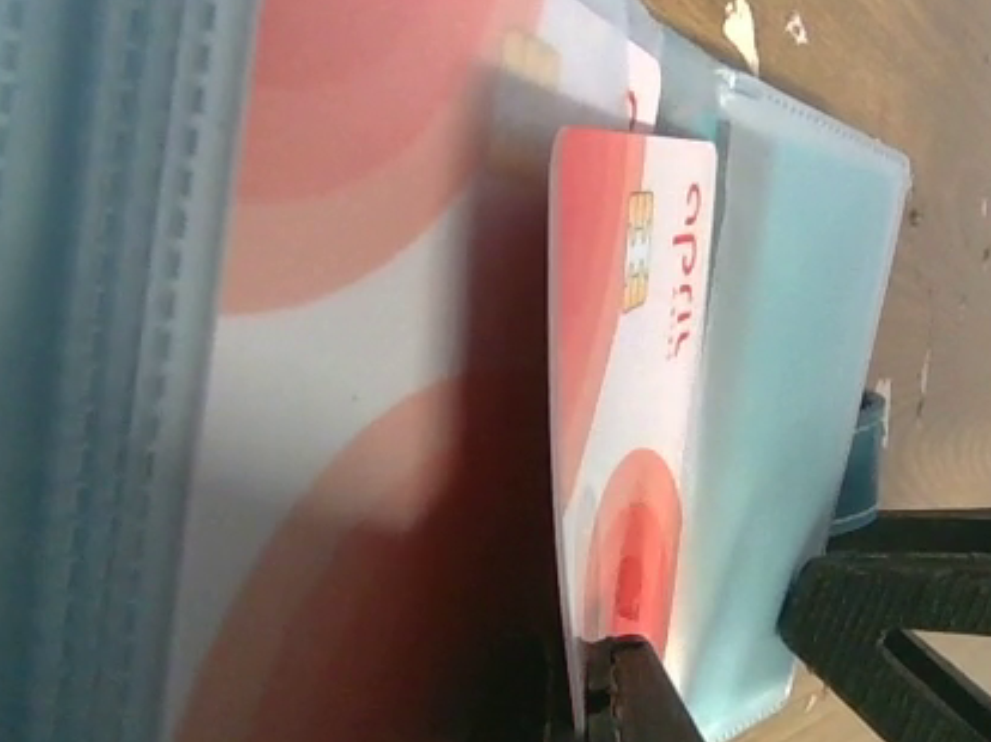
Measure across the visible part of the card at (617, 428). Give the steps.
Physical size: about 5.0 cm
Opposite edges: (604, 636), (636, 135)
Size in pixels = sqrt((636 - 604)^2 + (636 - 135)^2) = 502 px
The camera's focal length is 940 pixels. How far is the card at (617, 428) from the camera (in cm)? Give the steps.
Distance = focal length * physical size / size in pixels = 940 * 5.0 / 502 = 9.4 cm
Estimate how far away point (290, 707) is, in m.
0.07
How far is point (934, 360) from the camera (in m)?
0.25
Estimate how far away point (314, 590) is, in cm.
7.2
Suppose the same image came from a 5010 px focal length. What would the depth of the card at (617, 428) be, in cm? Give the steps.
Distance = focal length * physical size / size in pixels = 5010 * 5.0 / 502 = 49.9 cm
